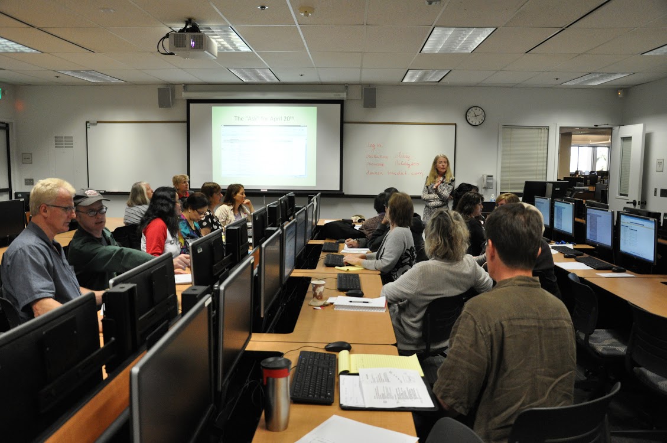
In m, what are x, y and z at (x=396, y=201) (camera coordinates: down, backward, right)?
(-0.16, -3.76, 0.50)

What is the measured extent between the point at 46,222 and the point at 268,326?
1263 mm

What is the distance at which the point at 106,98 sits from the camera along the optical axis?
8.21 metres

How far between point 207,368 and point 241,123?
701 cm

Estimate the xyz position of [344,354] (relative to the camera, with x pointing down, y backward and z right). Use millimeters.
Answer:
(584, -2078, 49)

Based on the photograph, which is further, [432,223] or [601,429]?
[432,223]

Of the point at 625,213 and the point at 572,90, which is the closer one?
the point at 625,213

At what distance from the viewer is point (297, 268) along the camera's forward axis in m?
4.33

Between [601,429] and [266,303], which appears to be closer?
[601,429]

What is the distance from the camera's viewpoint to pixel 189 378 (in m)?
1.26

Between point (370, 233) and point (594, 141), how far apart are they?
15.9 metres

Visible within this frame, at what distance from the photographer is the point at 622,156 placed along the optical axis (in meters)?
7.78

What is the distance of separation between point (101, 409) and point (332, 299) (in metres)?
1.80

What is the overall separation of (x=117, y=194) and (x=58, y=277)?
661 centimetres

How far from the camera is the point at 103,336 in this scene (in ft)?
4.66

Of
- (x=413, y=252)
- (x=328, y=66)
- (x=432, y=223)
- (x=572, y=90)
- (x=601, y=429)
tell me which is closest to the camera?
(x=601, y=429)

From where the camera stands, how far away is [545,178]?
8047mm

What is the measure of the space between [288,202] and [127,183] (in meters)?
4.61

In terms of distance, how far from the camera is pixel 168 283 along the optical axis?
1847 mm

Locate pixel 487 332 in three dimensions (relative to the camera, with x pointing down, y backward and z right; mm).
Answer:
(344, -1460, 477)

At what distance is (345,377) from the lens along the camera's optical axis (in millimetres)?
1893

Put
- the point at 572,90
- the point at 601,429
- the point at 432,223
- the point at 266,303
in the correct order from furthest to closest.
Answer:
1. the point at 572,90
2. the point at 432,223
3. the point at 266,303
4. the point at 601,429

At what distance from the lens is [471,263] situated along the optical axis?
290cm
